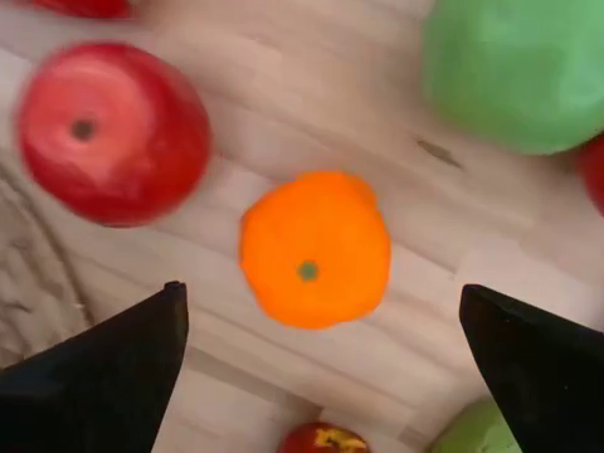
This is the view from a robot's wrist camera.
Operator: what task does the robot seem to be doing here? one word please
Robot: picking
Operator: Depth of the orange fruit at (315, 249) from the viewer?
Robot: The camera sees the orange fruit at (315, 249) at a depth of 6.5 inches.
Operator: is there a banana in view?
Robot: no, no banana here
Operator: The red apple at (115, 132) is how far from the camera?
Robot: The range from the camera to the red apple at (115, 132) is 5.9 inches.
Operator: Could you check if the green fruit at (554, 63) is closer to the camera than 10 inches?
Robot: yep
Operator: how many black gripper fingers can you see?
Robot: there are two black gripper fingers.
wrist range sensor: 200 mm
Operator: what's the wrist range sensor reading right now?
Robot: 200 mm
